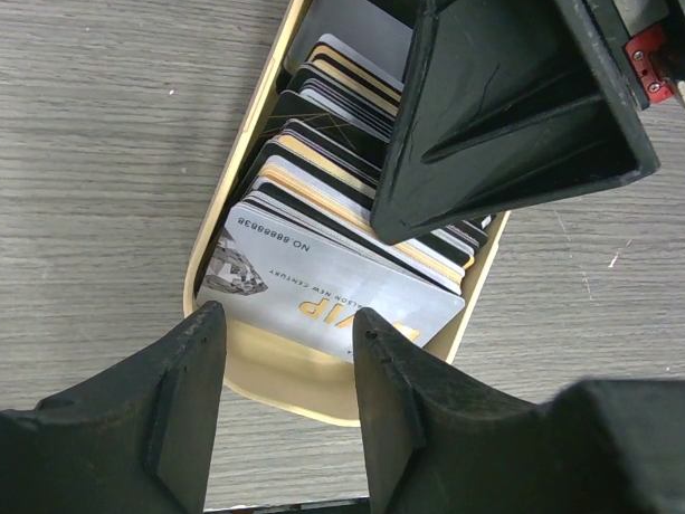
Q: Work out whether point 159,419 or the silver VIP card near 348,285 is the more distant one.
A: silver VIP card near 348,285
Q: Compute the depth of point 448,322 in camera coordinates. I need it in centimetres. Leave out the unit.
A: 18.5
Q: Which one is more distant from the lens: point 486,339 or point 333,75?
A: point 486,339
Q: which one is more distant point 334,200 or point 177,289
A: point 177,289
Q: Let me know the depth of point 34,94. I need it in centimetres. Leave out the unit.
A: 16.8
